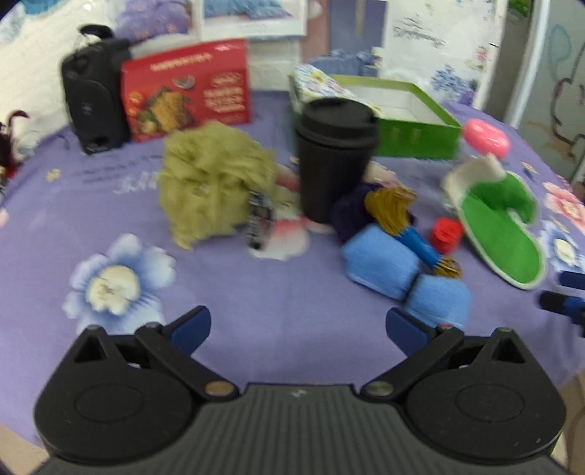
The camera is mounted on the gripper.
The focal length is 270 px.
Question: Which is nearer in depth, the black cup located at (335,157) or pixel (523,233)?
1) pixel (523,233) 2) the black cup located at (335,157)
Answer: 2) the black cup located at (335,157)

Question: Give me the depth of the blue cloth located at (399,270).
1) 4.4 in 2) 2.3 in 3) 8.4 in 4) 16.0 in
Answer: 3) 8.4 in

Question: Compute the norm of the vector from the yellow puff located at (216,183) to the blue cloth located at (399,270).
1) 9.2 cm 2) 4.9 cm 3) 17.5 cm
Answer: 3) 17.5 cm

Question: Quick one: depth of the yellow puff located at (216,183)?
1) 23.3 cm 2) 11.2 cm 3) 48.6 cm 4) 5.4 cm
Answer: 1) 23.3 cm

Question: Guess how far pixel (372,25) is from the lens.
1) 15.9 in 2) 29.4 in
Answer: 1) 15.9 in

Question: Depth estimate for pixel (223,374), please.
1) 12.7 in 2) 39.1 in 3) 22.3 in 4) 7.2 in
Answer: 4) 7.2 in

